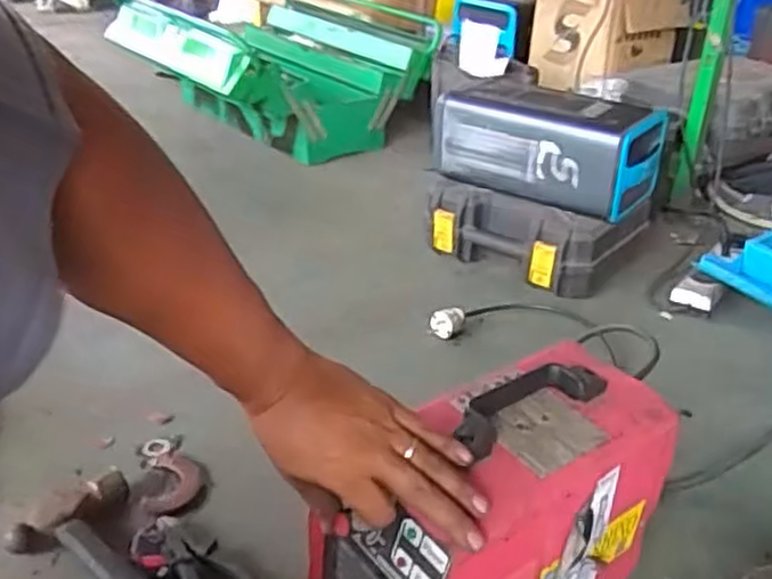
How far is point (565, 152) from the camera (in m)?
1.197
